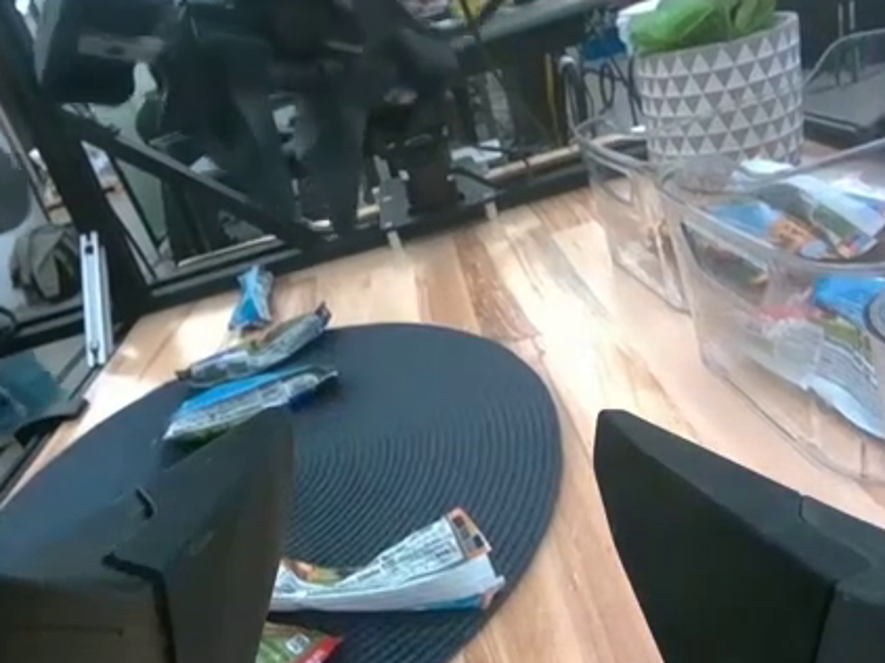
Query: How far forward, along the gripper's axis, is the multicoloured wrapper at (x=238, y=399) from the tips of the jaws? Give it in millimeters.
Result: 342
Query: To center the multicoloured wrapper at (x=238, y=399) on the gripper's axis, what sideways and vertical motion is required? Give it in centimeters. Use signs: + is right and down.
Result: -11.5, 17.3
